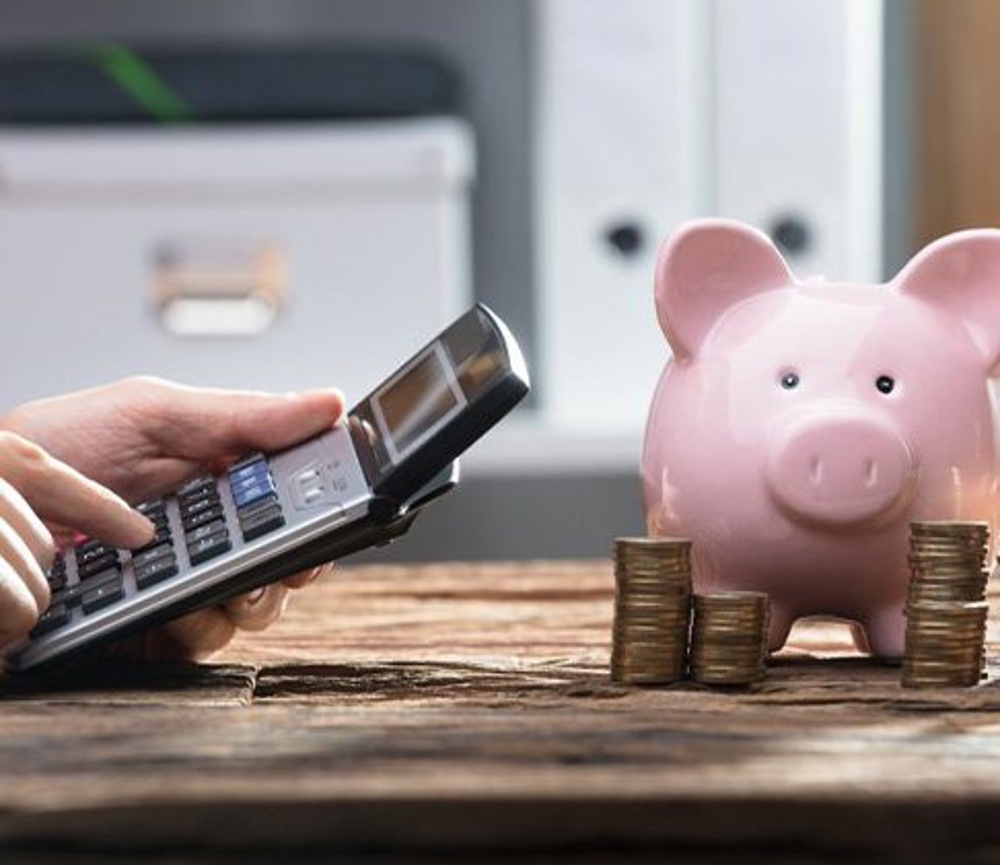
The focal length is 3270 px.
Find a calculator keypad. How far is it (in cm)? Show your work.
Pixel: (167, 542)
Edges: (31, 633), (272, 482)
Apparent size = sqrt((272 - 31)^2 + (633 - 482)^2) = 284 px
True size: about 8.3 cm
Depth = focal length * true size / apparent size = 3270 * 8.3 / 284 = 95.6 cm
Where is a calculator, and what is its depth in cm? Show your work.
Pixel: (289, 499)
Edges: (5, 664), (523, 363)
Apparent size = sqrt((523 - 5)^2 + (664 - 363)^2) = 599 px
True size: about 17.1 cm
Depth = focal length * true size / apparent size = 3270 * 17.1 / 599 = 93.4 cm
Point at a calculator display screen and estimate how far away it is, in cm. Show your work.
Pixel: (431, 396)
Edges: (369, 478), (494, 328)
Apparent size = sqrt((494 - 369)^2 + (478 - 328)^2) = 195 px
True size: about 5.7 cm
Depth = focal length * true size / apparent size = 3270 * 5.7 / 195 = 95.6 cm
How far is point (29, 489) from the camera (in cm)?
97.1
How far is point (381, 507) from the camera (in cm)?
92.4
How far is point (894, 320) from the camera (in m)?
0.944
